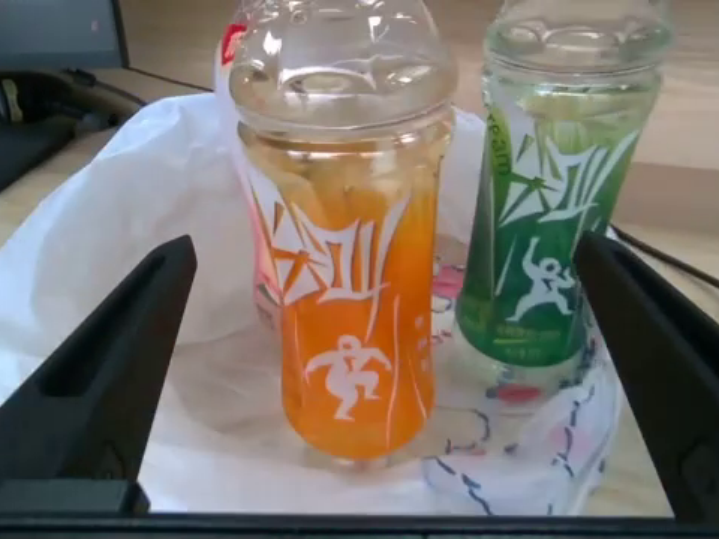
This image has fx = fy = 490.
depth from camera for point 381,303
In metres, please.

I'd estimate 0.172 metres.

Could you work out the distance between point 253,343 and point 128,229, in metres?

They're about 0.102 metres apart.

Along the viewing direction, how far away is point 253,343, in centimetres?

I'd say 30.2 centimetres.

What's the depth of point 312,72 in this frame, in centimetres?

Roughly 12.3 centimetres from the viewpoint.

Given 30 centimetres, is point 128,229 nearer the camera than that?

yes

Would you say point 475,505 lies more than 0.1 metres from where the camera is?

yes

